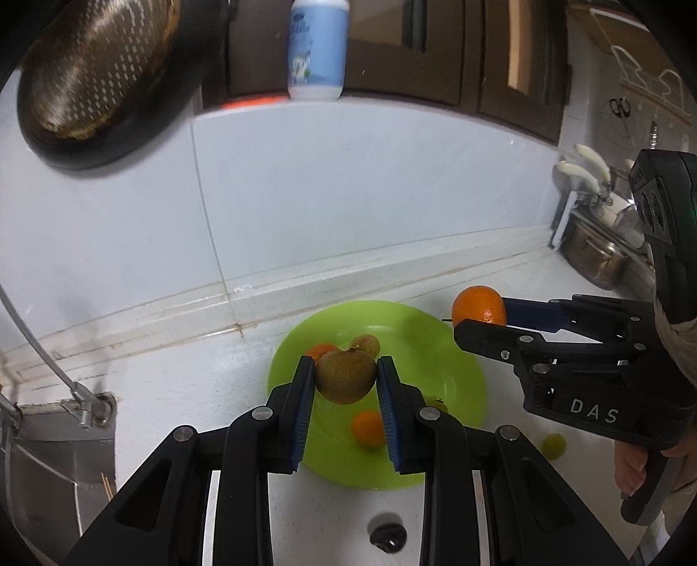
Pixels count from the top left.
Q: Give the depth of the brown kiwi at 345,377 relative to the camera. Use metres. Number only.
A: 0.10
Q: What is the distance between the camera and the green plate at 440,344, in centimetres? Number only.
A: 29
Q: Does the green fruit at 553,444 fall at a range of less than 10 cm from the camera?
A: No
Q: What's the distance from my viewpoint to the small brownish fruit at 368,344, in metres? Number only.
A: 0.27
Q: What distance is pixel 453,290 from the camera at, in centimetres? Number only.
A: 39
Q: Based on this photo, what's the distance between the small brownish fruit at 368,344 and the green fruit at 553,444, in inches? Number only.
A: 9
